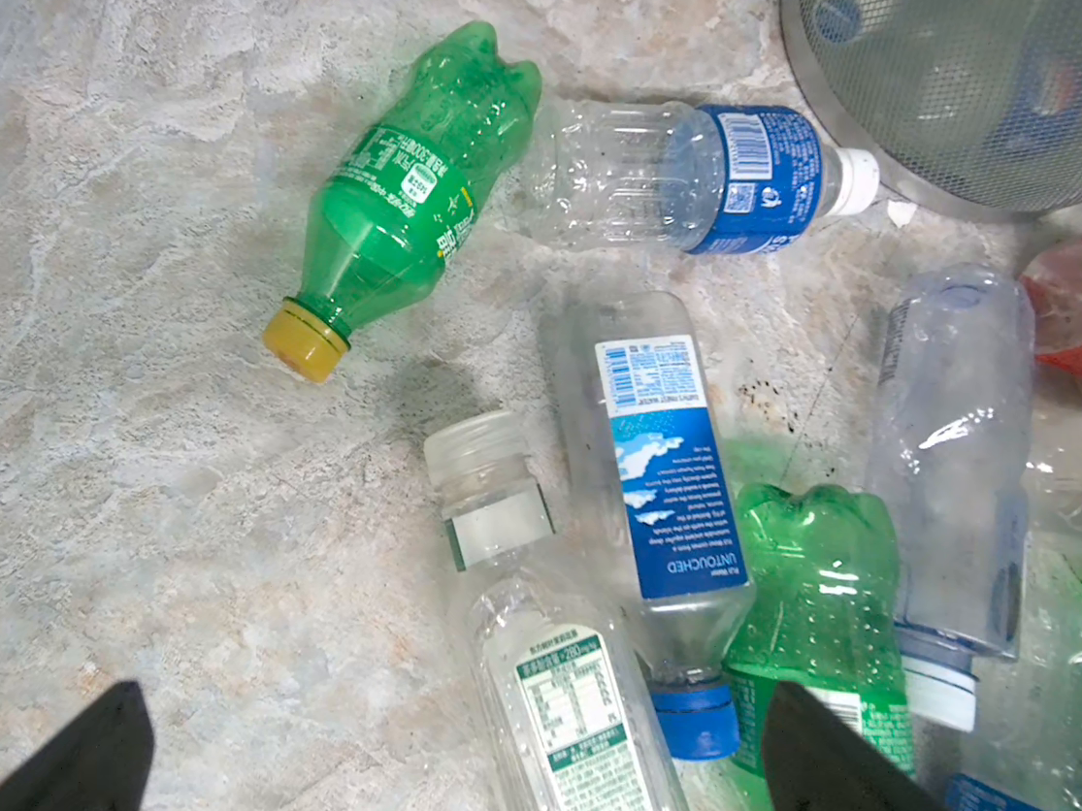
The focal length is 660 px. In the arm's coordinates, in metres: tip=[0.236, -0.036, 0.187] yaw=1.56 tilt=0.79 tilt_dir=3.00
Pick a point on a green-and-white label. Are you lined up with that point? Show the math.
Green-and-white label: pixel (577, 732)
Spot straight below the gripper: (392, 613)
Offset right in the picture ≈ 0.056 m
Offset up in the picture ≈ -0.030 m
Picture right, in the arm's axes = (cos(yaw), sin(yaw)) = (cos(1.56), sin(1.56)) = (0.011, 1.000)
Picture up, in the arm's axes = (-sin(yaw), cos(yaw)) = (-1.000, 0.011)
Move = offset right × picture right + offset up × picture up = 0.056 × (0.011, 1.000) + (-0.030) × (-1.000, 0.011) = (0.031, 0.056) m
Goal = tip + move = (0.236, -0.036) + (0.031, 0.056) = (0.267, 0.020) m
Length of the move = √(0.031² + 0.056²) = 0.064 m
Lined up (within 0.02 m)? 0.064 ≥ 0.02, so no
